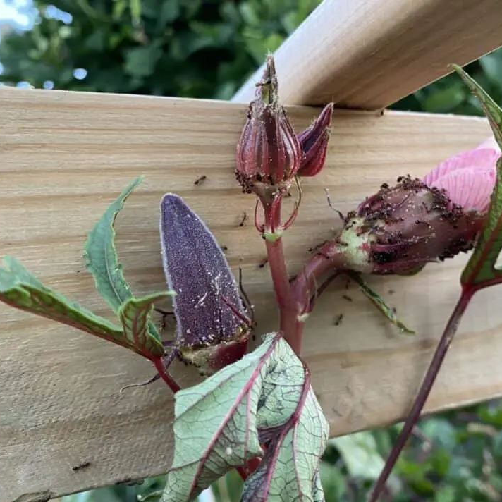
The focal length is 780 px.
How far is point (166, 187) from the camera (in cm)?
20.1
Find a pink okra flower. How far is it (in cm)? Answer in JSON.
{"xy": [421, 216], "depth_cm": 20.6}
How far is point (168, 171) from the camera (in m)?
0.202
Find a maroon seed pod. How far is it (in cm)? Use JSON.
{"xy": [201, 290], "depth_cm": 18.8}
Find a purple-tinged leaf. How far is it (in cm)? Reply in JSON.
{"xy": [217, 426], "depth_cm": 16.2}
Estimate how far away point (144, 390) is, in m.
0.197
